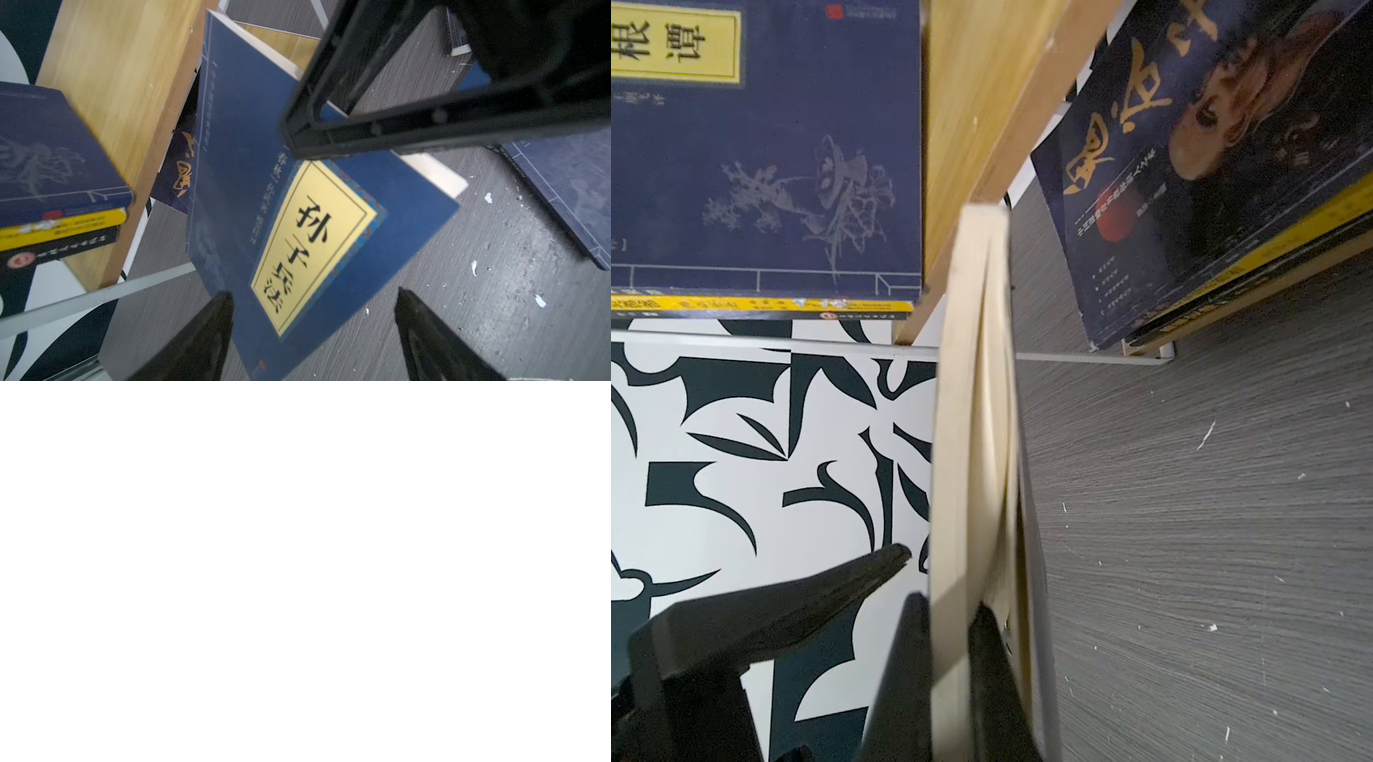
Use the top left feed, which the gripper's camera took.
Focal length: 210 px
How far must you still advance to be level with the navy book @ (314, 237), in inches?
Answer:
0.5
